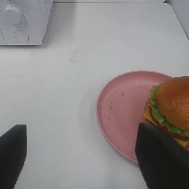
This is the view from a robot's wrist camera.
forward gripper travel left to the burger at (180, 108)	16.9cm
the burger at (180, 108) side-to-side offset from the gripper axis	15.5cm right
